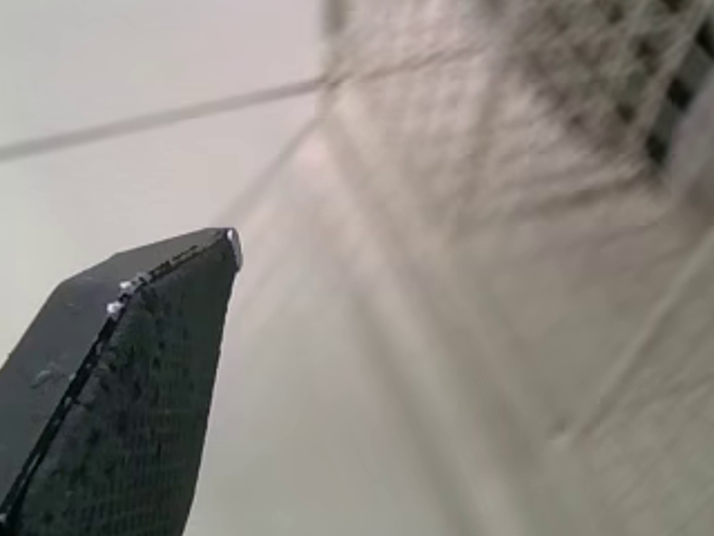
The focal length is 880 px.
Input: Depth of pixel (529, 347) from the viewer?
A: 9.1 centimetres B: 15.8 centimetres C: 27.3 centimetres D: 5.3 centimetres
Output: C
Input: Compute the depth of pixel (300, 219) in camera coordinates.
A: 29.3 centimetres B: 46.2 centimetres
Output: A
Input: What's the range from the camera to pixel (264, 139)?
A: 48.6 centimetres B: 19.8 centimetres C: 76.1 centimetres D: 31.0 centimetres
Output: D
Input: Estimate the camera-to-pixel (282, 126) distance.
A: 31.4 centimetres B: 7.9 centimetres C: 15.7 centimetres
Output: A
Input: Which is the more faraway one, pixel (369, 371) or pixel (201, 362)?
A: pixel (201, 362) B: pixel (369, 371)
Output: B
